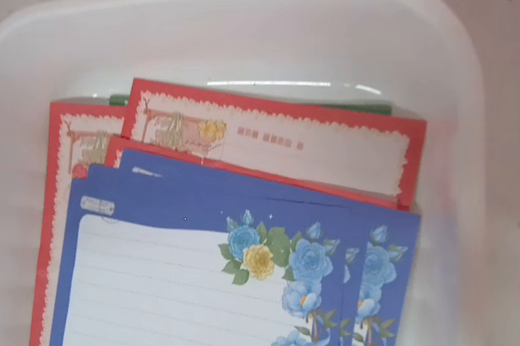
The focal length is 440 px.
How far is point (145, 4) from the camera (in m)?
0.212
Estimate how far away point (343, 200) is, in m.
0.228
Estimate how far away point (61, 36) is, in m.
0.249
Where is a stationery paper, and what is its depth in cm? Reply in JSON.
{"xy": [353, 151], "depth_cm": 22.9}
